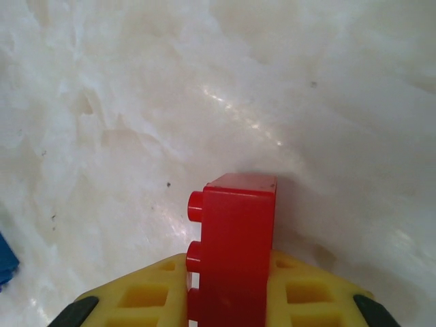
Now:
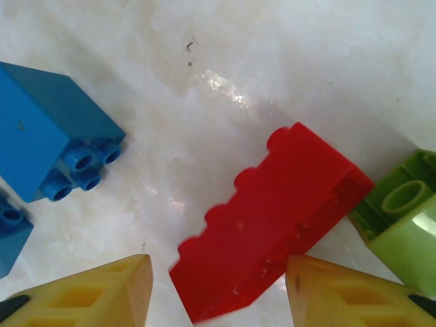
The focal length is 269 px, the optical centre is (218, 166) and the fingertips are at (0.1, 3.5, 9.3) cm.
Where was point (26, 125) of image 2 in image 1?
out of view
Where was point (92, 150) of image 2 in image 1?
out of view
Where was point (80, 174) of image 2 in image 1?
out of view
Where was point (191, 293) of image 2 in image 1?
out of view
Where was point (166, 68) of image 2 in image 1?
[42, 227]
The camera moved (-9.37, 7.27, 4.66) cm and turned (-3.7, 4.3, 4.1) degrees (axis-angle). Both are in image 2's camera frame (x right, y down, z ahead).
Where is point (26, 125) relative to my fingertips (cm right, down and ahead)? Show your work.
Same point in image 1: out of view, so can't triangulate
Depth by eye: about 8.8 cm
Right of the camera = (x - centre x) * depth / focal length = (26 - 218) * 8.8 / 269 = -6.3 cm
Down from the camera = (y - centre y) * depth / focal length = (125 - 166) * 8.8 / 269 = -1.3 cm
Offset = (right, down, depth) - fingertips = (-6.3, -1.3, 8.8) - (0.1, 3.5, 9.3) = (-6.4, -4.8, -0.5) cm
Between the fingers? no
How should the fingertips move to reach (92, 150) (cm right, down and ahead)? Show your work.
Same point in image 1: out of view, so can't triangulate
Depth by eye: about 9.8 cm
Right of the camera = (x - centre x) * depth / focal length = (92 - 218) * 9.8 / 269 = -4.6 cm
Down from the camera = (y - centre y) * depth / focal length = (150 - 166) * 9.8 / 269 = -0.6 cm
Offset = (right, down, depth) - fingertips = (-4.6, -0.6, 9.8) - (0.1, 3.5, 9.3) = (-4.7, -4.1, 0.5) cm
Between the fingers? no
